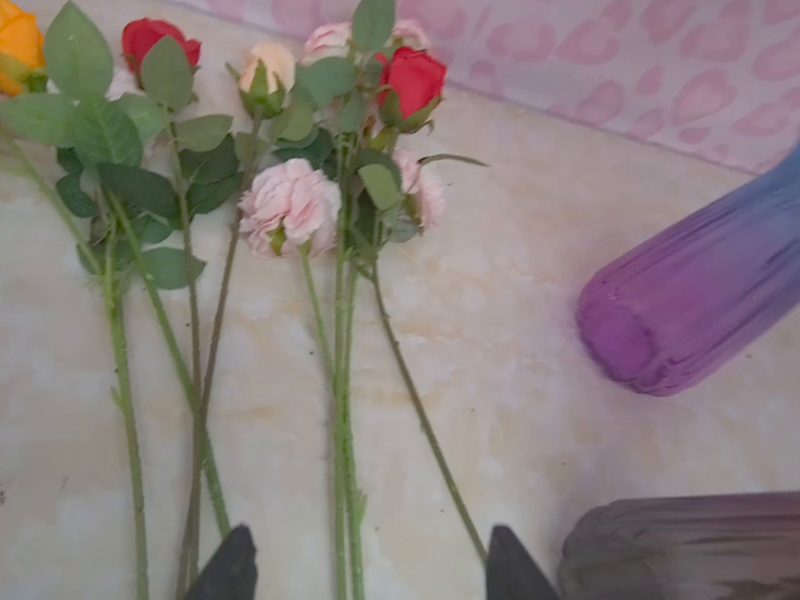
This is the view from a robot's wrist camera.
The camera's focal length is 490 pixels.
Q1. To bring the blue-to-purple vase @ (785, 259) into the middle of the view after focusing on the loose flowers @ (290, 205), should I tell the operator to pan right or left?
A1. Right.

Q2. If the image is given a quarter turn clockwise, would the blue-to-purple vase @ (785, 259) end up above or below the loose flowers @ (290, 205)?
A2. Below.

